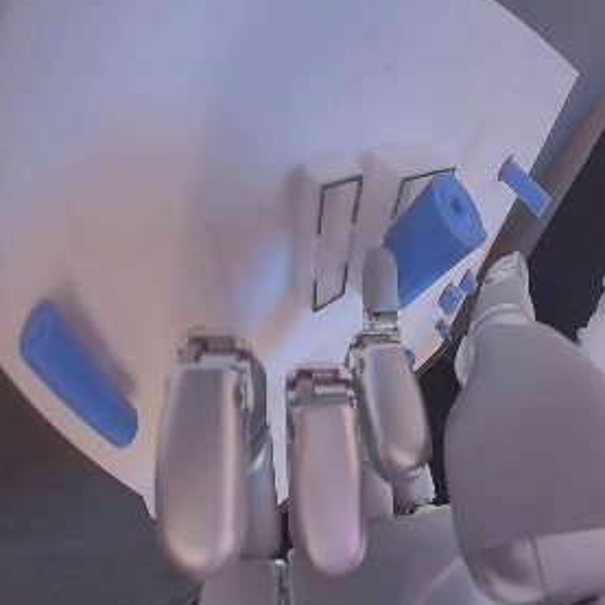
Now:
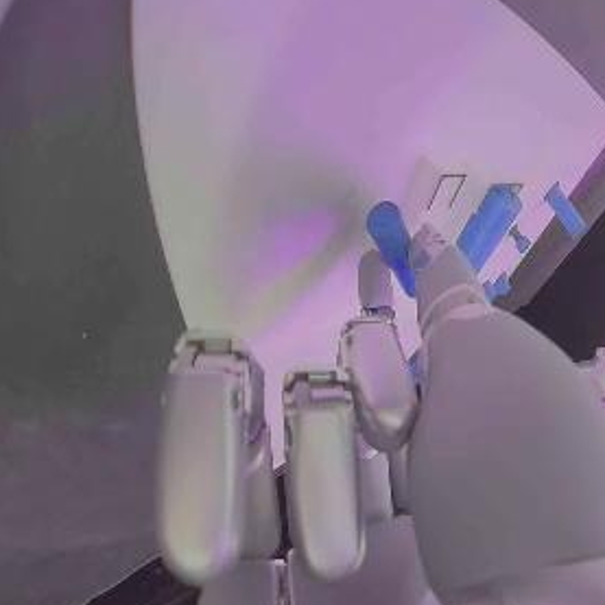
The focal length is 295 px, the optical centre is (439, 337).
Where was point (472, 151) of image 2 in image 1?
[376, 139]
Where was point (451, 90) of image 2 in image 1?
[310, 63]
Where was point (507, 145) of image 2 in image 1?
[429, 120]
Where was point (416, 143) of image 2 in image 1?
[278, 151]
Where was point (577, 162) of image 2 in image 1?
[533, 128]
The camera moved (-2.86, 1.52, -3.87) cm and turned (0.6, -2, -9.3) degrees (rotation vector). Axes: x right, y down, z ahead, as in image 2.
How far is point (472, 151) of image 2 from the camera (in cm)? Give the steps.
Match in image 1: (376, 139)
Lens distortion: too large to triangulate
Estimated depth ≈ 14.5 cm
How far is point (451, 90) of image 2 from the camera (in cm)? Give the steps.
Match in image 1: (310, 63)
Lens distortion: too large to triangulate
Estimated depth ≈ 10.5 cm
